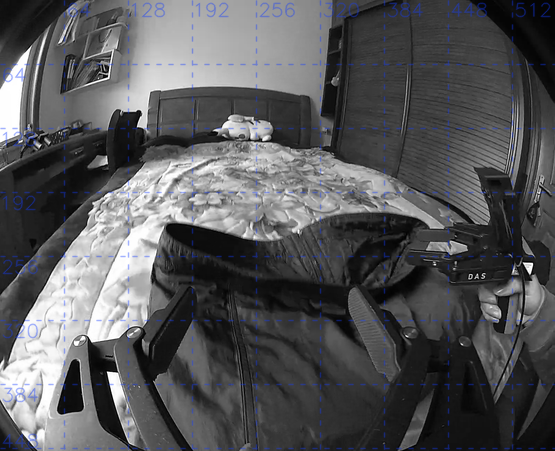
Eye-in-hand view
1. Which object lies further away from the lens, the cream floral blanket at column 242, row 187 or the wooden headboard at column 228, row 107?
wooden headboard
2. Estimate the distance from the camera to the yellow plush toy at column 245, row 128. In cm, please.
144.4
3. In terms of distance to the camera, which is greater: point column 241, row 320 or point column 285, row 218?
point column 285, row 218
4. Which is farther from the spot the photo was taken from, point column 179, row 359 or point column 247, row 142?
point column 247, row 142
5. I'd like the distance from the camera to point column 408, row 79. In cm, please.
77.0
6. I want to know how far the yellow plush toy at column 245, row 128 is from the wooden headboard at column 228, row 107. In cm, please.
29.2
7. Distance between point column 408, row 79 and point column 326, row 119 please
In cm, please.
110.5
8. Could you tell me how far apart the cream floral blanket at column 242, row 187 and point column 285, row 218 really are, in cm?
26.2
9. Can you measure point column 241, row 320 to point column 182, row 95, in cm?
178.5
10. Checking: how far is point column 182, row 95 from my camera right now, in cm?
134.1
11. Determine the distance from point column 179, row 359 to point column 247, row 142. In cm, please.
151.6
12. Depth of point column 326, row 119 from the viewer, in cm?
182.2
